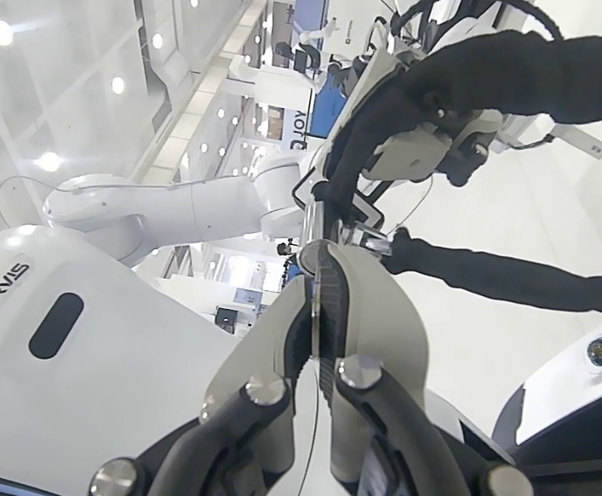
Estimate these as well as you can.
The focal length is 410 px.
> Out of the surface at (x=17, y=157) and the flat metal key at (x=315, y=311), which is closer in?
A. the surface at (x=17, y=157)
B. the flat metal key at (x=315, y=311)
B
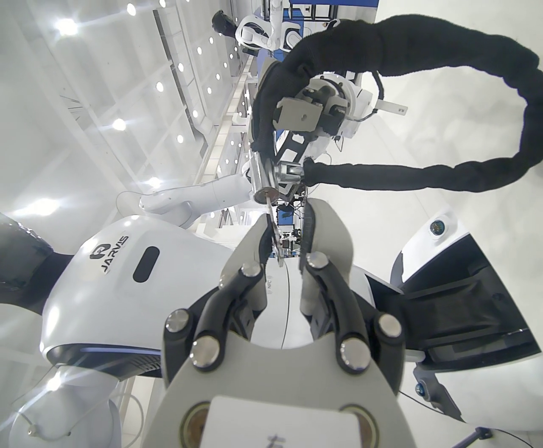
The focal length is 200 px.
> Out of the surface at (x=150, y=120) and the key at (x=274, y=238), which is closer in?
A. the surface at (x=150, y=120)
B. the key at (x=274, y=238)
B
